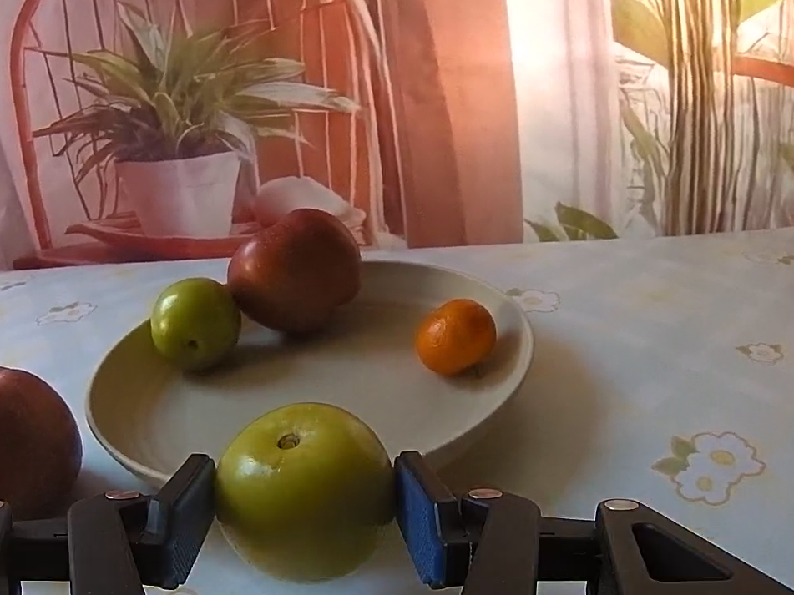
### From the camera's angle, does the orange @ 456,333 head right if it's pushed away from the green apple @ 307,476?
yes

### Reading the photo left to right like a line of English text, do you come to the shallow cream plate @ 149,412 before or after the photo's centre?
before

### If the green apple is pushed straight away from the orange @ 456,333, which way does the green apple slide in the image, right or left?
left

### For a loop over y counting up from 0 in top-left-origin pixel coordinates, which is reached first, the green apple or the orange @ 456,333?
the orange

